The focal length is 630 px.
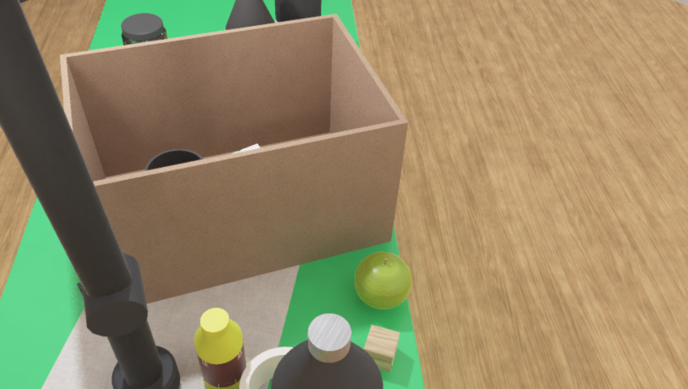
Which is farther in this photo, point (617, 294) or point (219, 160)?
point (617, 294)

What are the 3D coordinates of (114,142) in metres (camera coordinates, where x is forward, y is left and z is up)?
(0.926, 0.339, 0.077)

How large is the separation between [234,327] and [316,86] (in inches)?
17.24

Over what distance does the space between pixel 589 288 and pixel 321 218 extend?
126.9cm

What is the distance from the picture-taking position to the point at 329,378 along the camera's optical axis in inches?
17.47

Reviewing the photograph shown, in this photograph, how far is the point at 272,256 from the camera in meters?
0.83

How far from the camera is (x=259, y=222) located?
2.544 ft

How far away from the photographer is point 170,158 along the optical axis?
0.86 meters

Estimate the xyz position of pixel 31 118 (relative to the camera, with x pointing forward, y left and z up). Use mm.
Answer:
(419, 210, 51)

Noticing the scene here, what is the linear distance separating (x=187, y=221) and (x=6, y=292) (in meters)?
0.29

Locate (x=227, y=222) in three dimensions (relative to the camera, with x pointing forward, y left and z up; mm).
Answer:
(756, 141, -34)

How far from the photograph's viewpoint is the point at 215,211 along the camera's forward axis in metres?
0.74

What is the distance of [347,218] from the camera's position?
2.721 ft

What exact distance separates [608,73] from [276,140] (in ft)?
6.61

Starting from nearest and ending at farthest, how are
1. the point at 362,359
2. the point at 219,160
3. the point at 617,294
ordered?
the point at 362,359 < the point at 219,160 < the point at 617,294

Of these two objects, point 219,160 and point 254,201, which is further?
point 254,201

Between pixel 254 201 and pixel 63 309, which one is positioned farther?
pixel 63 309

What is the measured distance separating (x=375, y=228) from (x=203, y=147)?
0.32 m

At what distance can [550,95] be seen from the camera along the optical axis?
2.47 metres

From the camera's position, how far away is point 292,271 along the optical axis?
0.86 m

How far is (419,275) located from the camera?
1.82m

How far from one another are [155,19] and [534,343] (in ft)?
4.09

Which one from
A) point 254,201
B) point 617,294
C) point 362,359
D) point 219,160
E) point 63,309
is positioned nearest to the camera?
point 362,359
